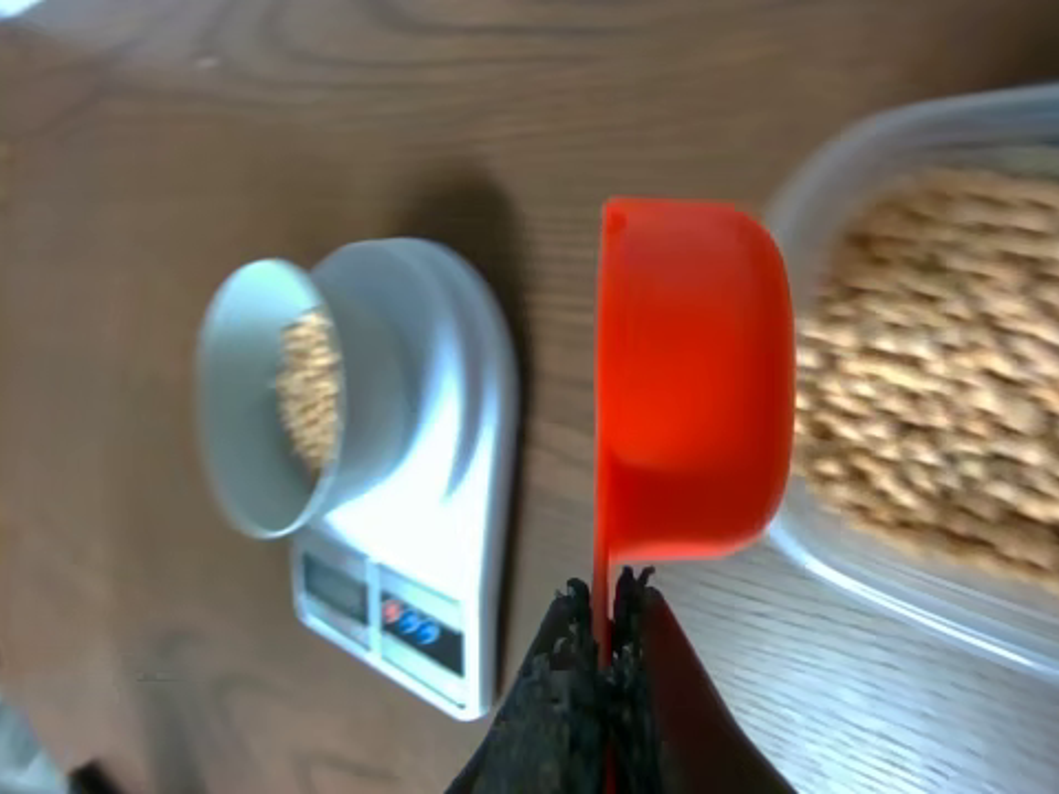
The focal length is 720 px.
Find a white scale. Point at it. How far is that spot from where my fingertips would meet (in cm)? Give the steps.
Where the fingertips would meet: pixel (585, 656), depth ≈ 9.5 cm
White scale: pixel (396, 559), depth ≈ 35.3 cm
Forward = object depth − fingertip depth = 35.3 − 9.5 = 25.8 cm
Right of the fingertips ≈ -9.4 cm
Down from the fingertips ≈ 4.7 cm
Distance = √(forward² + right² + down²) = √(25.8² + (-9.4)² + 4.7²) = 27.9 cm
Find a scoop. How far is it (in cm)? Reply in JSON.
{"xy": [693, 290], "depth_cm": 9.4}
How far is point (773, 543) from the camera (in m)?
0.257
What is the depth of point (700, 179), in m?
0.272
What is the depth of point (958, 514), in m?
0.173
